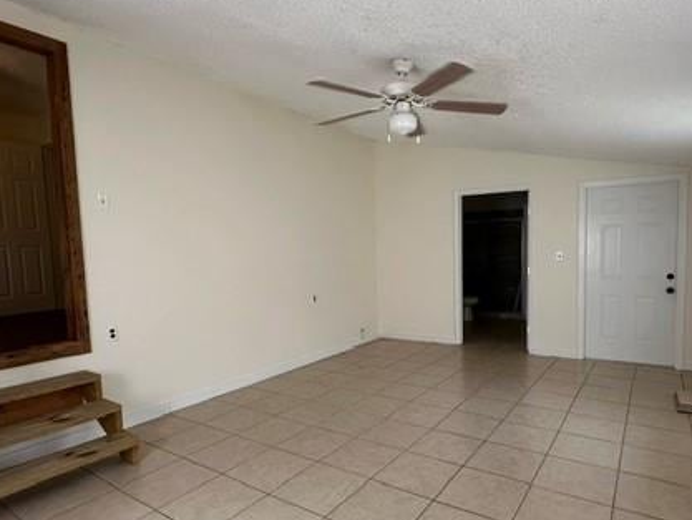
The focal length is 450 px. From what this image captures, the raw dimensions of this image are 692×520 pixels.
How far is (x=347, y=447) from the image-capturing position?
116 inches

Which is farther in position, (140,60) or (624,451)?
(140,60)

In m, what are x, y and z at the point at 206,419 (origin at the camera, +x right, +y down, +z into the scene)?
(-1.07, 1.26, 3.56)

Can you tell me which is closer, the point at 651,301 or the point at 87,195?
the point at 87,195

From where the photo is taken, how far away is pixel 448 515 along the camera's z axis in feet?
6.99

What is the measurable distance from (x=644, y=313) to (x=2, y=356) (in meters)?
5.51

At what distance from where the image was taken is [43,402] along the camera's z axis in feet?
9.73

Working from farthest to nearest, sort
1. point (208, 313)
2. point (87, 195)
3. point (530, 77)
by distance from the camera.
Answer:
1. point (208, 313)
2. point (87, 195)
3. point (530, 77)

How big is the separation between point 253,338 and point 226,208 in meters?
1.27

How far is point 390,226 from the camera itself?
242 inches

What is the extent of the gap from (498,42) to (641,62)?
65 centimetres

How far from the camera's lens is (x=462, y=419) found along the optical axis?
3298 mm

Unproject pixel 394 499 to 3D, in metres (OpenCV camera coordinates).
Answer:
(0.27, 1.28, 2.30)

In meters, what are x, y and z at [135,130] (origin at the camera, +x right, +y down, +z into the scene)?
(-1.55, -0.96, 3.57)

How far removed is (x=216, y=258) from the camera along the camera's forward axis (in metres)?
4.16

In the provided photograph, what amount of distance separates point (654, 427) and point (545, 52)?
269 cm

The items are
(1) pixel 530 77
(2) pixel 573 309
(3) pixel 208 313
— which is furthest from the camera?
(2) pixel 573 309

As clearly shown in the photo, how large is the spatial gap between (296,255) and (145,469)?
261 cm

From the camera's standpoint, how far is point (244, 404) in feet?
12.7

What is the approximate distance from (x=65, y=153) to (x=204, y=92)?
1.31 m

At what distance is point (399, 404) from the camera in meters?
3.70

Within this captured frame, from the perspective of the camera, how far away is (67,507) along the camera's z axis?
2.43 meters

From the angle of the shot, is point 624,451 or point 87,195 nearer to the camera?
point 624,451
